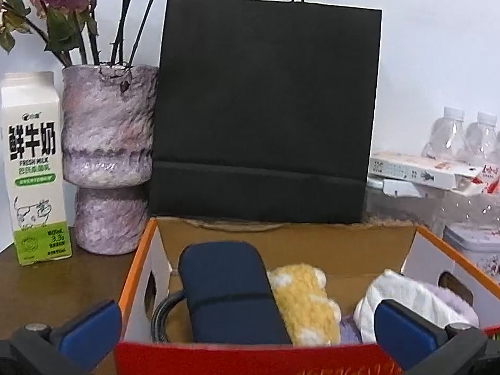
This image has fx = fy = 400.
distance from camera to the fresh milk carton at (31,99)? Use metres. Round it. about 0.40m
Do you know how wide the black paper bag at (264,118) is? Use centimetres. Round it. about 25cm
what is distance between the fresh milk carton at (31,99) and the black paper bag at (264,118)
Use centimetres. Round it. about 28cm
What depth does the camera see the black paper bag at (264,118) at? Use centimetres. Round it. about 45cm
